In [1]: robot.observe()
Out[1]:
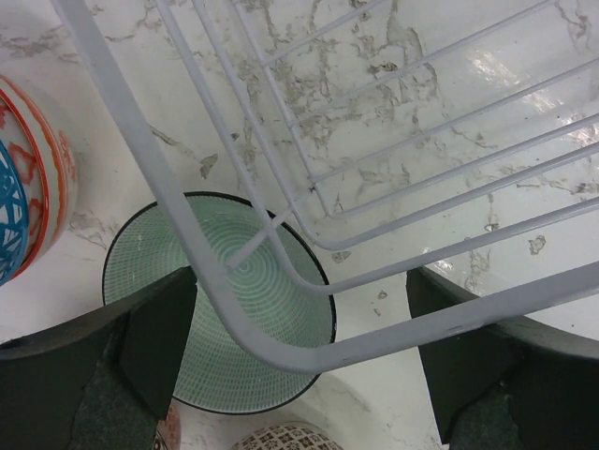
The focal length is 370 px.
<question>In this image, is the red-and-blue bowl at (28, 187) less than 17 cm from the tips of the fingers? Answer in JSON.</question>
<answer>{"value": true}</answer>
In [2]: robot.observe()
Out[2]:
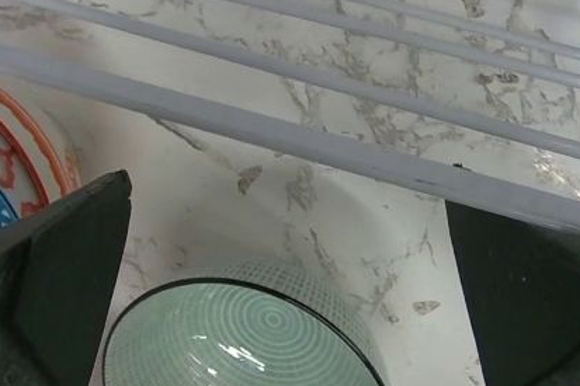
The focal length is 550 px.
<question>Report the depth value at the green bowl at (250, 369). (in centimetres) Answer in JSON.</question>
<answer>{"value_cm": 24.4}</answer>
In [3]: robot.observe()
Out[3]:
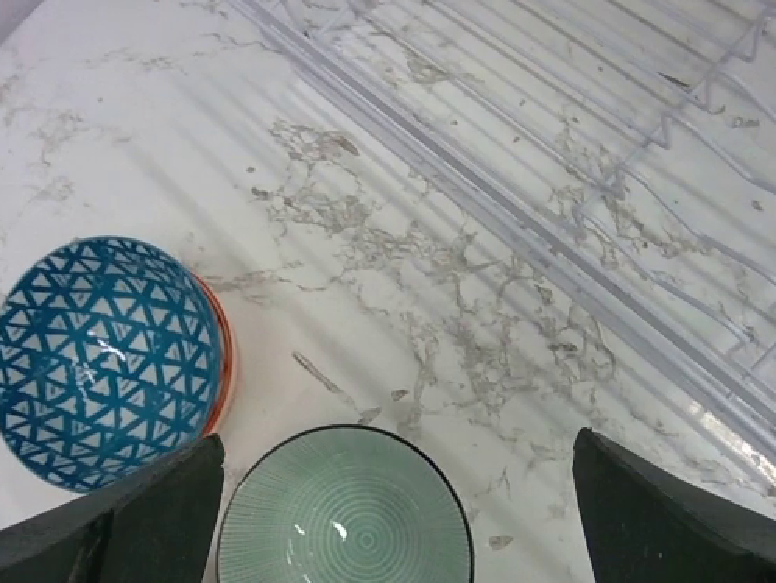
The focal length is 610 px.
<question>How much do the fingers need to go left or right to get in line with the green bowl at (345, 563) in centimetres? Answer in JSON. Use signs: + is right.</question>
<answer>{"right_cm": -2.7}</answer>
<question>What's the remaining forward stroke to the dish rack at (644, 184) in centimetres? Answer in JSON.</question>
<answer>{"value_cm": 19.7}</answer>
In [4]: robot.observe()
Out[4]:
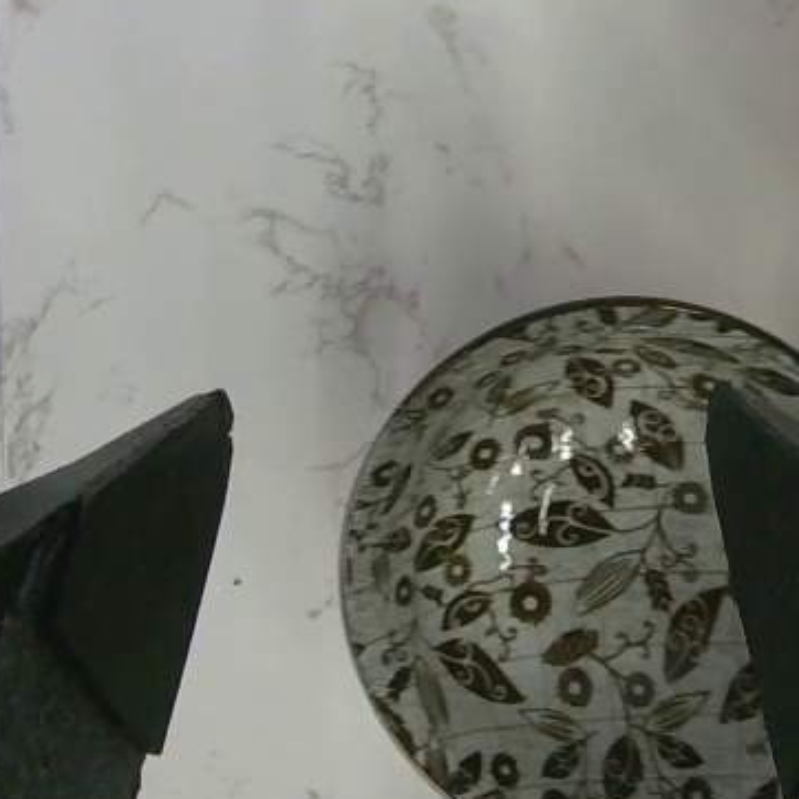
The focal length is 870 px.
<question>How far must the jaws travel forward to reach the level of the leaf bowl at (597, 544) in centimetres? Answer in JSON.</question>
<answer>{"value_cm": 1.3}</answer>
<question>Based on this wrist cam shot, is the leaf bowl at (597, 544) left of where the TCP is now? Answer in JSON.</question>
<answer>{"value": false}</answer>
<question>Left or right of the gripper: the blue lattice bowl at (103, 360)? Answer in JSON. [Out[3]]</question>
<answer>{"value": "left"}</answer>
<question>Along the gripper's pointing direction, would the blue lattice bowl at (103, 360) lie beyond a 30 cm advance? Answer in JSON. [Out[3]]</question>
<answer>{"value": false}</answer>
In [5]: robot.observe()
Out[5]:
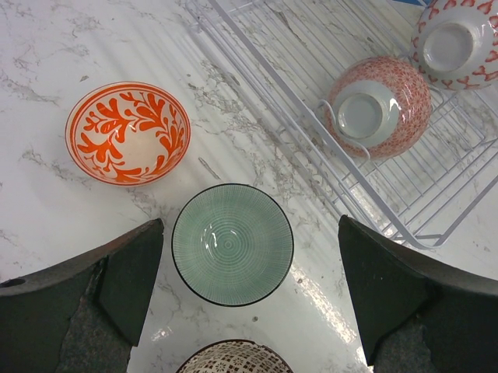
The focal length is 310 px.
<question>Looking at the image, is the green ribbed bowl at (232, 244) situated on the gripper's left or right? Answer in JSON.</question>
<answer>{"value": "left"}</answer>
